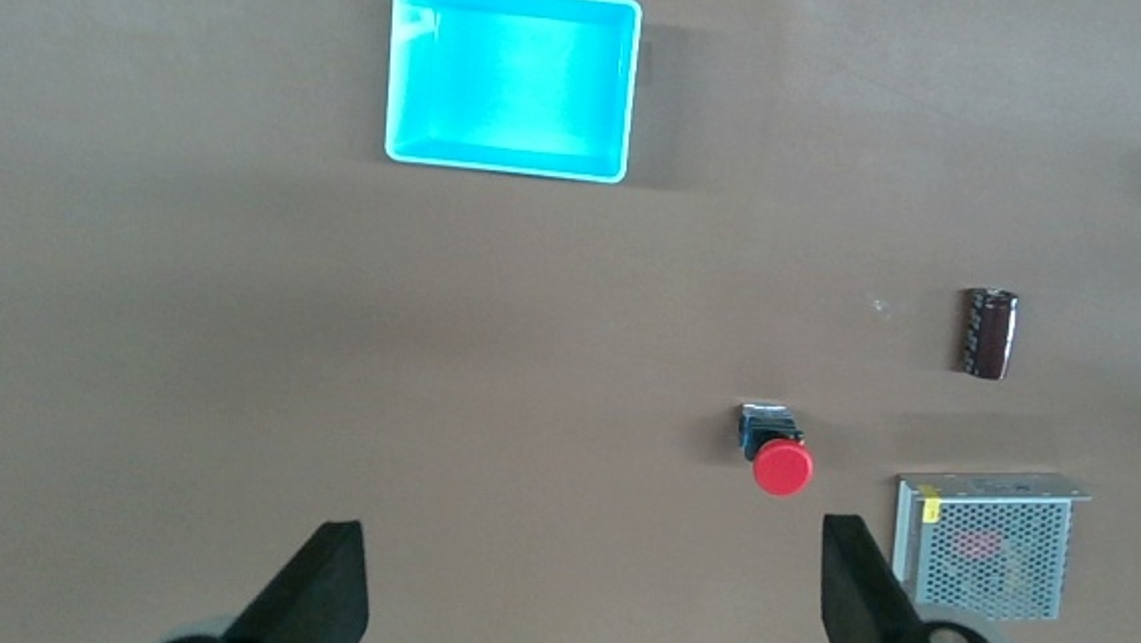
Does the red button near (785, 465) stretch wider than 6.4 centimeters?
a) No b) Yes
a) No
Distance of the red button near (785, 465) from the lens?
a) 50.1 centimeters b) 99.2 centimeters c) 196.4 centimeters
a) 50.1 centimeters
